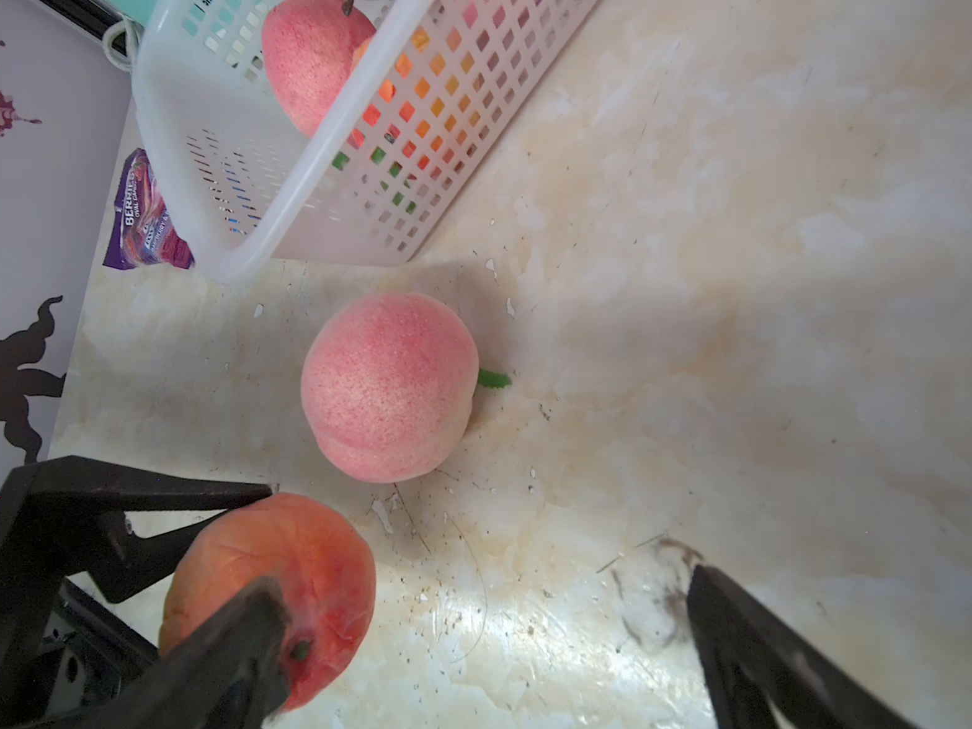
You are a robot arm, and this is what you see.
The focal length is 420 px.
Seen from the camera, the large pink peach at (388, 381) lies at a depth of 16.1cm.
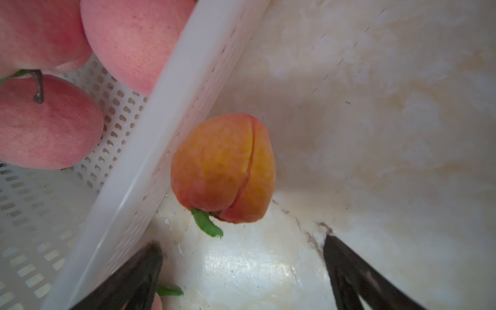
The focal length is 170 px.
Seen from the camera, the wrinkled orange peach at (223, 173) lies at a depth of 9.6cm.
